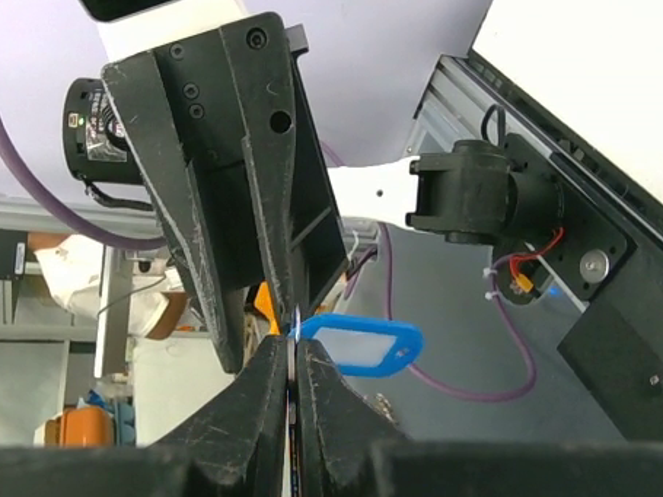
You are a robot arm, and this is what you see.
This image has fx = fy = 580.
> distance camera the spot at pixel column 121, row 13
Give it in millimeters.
The spot at pixel column 121, row 13 has a depth from the camera of 222 mm.
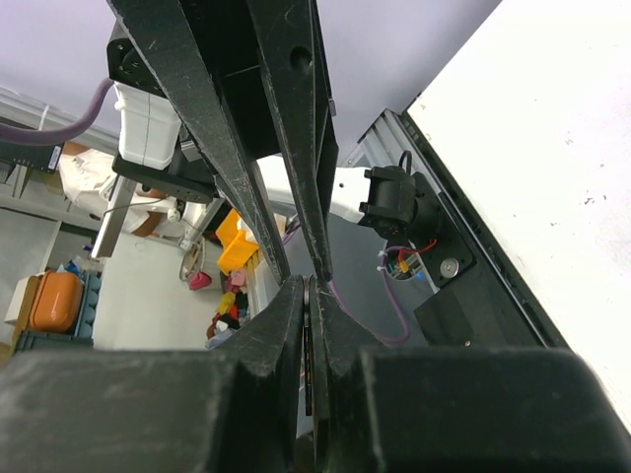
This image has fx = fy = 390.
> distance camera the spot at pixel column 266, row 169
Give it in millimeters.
The spot at pixel column 266, row 169 has a depth from the camera of 500 mm.
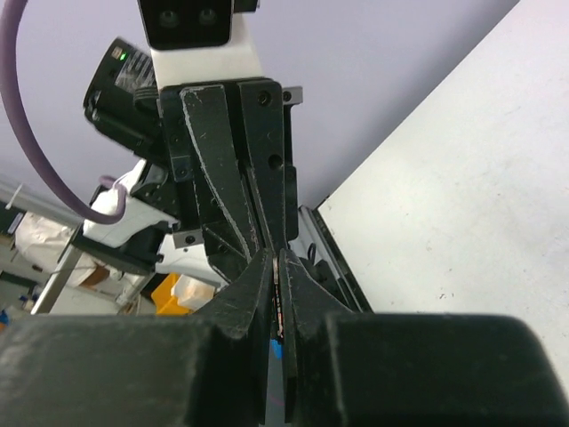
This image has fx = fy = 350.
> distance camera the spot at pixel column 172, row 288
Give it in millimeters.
The spot at pixel column 172, row 288 has a depth from the camera of 958 mm.
